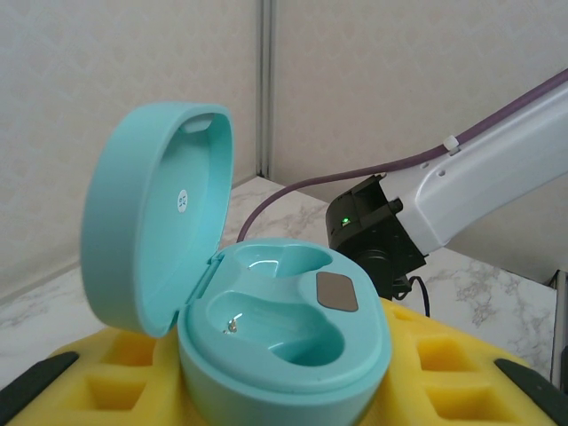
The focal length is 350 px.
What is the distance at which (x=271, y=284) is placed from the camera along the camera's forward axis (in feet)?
0.240

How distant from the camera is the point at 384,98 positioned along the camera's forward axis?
2.431 feet

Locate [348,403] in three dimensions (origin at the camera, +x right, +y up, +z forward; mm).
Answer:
(10, -28, 50)

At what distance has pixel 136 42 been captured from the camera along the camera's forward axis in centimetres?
59.2

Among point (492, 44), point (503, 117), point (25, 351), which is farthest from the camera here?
point (492, 44)

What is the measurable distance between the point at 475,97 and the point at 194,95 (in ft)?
1.825

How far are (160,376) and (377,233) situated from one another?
0.218 m

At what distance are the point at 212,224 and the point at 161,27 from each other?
658 millimetres

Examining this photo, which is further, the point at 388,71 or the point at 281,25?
the point at 281,25

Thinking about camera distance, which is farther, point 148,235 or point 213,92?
point 213,92

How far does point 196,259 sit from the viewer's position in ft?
0.275

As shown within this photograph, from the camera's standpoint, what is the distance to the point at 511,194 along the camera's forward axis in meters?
0.241

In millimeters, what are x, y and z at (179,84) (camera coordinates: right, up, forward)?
(-208, 258, 697)

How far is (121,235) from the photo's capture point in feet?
0.152

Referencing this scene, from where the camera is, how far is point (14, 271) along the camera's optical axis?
569 millimetres

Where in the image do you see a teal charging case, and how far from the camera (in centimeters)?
(285, 346), 6.3 centimeters

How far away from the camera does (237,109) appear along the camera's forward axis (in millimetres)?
860

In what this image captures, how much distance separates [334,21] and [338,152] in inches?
11.37
